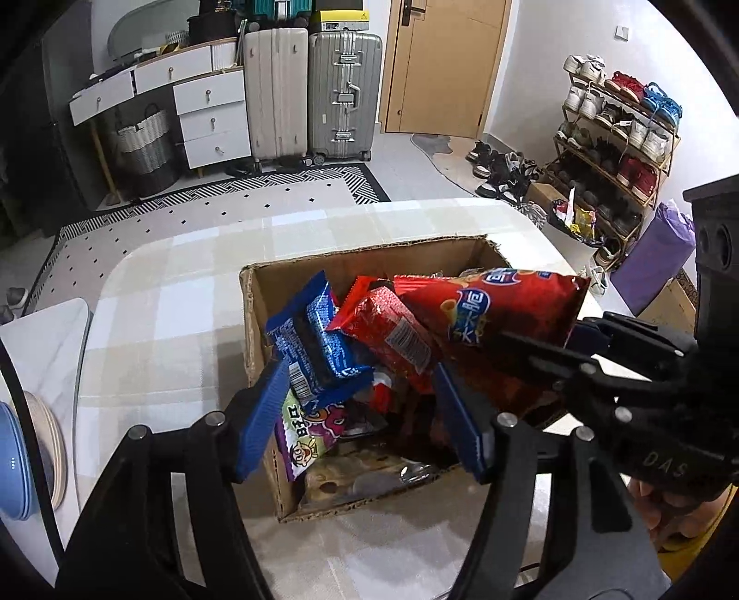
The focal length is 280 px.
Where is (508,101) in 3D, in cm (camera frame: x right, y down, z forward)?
(139.0, -182.6, 200.9)

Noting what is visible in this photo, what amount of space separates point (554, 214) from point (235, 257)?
4.045 feet

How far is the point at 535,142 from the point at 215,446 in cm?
275.8

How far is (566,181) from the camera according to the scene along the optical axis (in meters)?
1.491

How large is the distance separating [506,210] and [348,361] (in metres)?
0.528

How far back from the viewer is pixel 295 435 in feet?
0.586

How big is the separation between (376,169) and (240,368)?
5.920 ft

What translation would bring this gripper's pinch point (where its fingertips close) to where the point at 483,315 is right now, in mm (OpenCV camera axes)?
(66, -22, 15)

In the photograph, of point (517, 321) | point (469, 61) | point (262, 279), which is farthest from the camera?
point (469, 61)

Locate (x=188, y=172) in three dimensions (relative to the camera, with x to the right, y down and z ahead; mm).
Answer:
(-1263, -858, 1624)

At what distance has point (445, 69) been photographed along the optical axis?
5.924 feet

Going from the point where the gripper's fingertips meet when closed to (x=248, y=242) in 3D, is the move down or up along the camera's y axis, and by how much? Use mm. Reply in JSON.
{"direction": "up", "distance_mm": 107}

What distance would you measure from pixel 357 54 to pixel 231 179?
1.110 m

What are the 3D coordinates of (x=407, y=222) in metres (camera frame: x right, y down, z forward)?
(0.072, -0.115, 0.460)

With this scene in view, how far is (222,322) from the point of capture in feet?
0.993

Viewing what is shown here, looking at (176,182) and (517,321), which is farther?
(176,182)

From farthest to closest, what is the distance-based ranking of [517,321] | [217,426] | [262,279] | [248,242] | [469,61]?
[469,61], [248,242], [262,279], [517,321], [217,426]

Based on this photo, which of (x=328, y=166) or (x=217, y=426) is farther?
(x=328, y=166)

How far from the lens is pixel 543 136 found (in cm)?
178.3

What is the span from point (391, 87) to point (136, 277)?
2.351 metres

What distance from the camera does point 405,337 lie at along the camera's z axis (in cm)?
17.3

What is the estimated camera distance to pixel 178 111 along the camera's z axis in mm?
1083

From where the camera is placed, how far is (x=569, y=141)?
1336mm

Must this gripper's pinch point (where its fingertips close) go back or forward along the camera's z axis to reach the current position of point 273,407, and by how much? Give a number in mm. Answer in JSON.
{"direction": "back", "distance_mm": 38}

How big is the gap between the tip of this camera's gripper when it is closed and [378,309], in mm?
53

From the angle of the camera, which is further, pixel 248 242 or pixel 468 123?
pixel 468 123

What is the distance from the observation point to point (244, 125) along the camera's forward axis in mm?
1326
